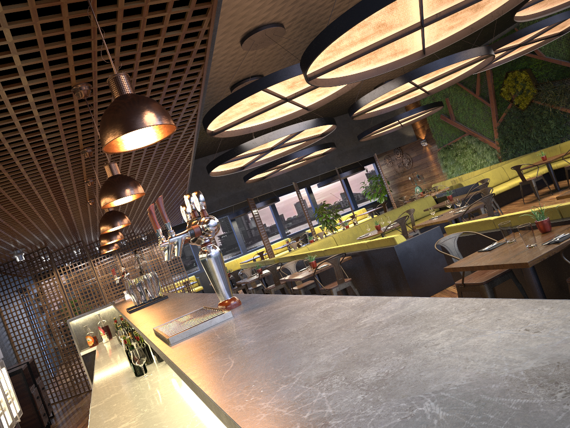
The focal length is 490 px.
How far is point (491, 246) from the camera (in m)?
4.26
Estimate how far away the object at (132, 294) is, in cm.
367.0
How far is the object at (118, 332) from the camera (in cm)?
576.8
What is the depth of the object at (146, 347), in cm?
387.2
